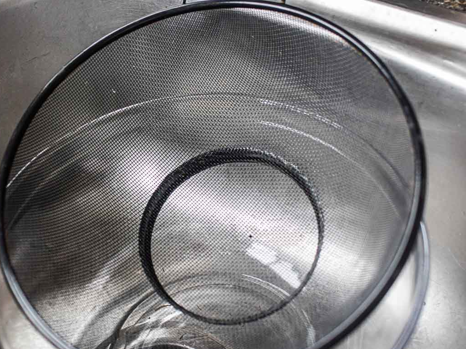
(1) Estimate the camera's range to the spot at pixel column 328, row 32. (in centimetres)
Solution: 54.9 centimetres
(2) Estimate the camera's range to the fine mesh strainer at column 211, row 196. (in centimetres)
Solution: 61.4 centimetres
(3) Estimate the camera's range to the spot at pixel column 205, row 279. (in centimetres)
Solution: 59.5 centimetres
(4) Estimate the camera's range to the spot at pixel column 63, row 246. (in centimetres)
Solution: 56.9 centimetres
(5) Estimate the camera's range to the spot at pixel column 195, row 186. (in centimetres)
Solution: 61.7 centimetres
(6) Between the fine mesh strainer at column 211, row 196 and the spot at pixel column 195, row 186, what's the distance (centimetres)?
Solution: 1.2 centimetres
